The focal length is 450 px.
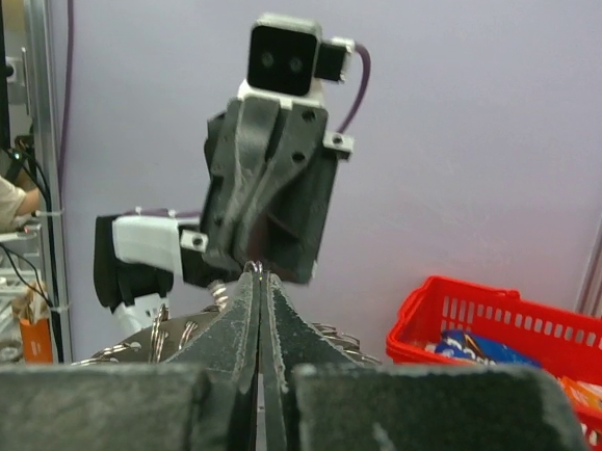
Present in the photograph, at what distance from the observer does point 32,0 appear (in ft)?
2.02

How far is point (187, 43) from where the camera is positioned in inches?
27.14

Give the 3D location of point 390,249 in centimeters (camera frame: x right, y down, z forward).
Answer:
(16.7, 4.6, 86.4)

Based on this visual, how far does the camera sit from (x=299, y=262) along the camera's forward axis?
24.5 cm

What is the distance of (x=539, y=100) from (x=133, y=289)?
0.74m

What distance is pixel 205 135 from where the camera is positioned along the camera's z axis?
2.409ft

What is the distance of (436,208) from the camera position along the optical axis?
33.52 inches

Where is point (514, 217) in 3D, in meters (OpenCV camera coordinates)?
(0.401, -0.015, 0.878)

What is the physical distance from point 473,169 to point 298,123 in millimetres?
668

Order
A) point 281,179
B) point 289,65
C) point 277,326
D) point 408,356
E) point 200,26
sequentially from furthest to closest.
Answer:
point 200,26 > point 408,356 > point 289,65 > point 281,179 > point 277,326

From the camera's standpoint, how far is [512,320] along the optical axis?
0.84 m

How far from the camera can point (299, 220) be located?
0.25 metres

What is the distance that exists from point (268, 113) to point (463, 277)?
0.75m

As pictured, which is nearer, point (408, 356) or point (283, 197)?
point (283, 197)

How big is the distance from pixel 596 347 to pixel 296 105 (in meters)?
0.78

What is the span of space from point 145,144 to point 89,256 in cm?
22.2

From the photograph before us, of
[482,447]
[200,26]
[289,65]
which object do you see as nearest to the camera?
[482,447]

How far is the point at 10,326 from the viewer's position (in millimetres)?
964

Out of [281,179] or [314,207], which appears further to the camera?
[314,207]

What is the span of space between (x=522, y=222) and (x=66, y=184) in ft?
2.73

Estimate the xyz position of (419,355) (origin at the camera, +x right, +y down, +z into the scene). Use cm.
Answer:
(15.8, 17.6, 61.3)

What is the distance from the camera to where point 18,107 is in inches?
25.73

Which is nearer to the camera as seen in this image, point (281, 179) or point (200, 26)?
point (281, 179)
